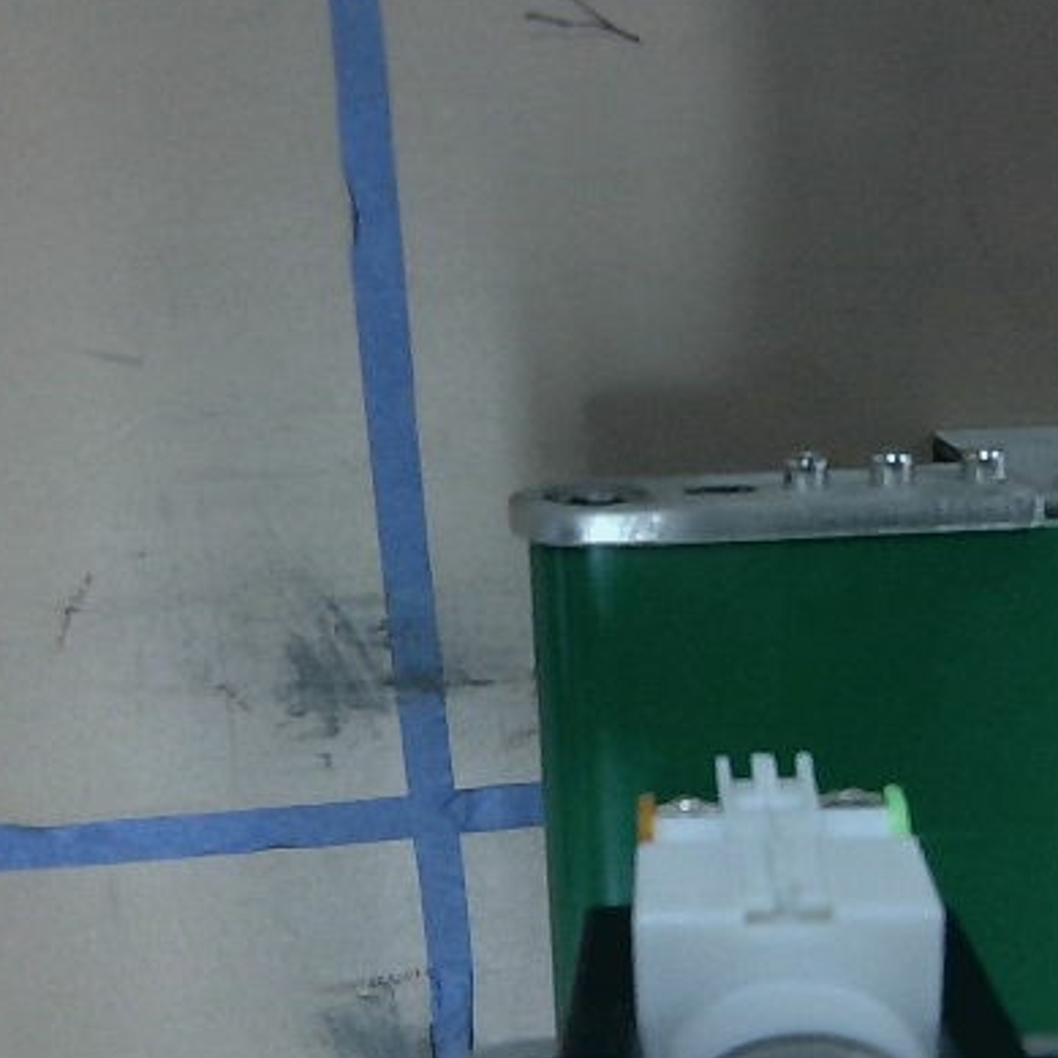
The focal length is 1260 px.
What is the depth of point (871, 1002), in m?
0.121
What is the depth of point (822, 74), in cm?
24.8
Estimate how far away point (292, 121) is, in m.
0.245
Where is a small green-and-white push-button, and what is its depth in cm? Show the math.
Location: (776, 920)
Endpoints: (632, 973), (942, 963)
Size in pixels = sqrt((942 - 632)^2 + (973 - 963)^2) = 310 px
True size: about 3.0 cm
Distance = focal length * true size / size in pixels = 1260 * 3.0 / 310 = 12.2 cm
